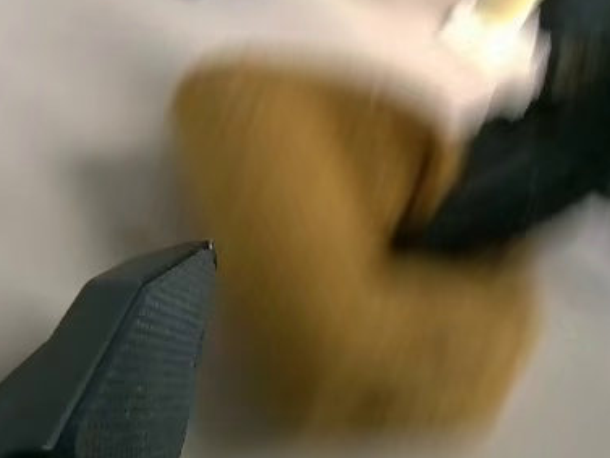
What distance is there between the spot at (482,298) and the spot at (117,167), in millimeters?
Roughly 91 millimeters.
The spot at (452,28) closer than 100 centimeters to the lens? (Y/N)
Y.
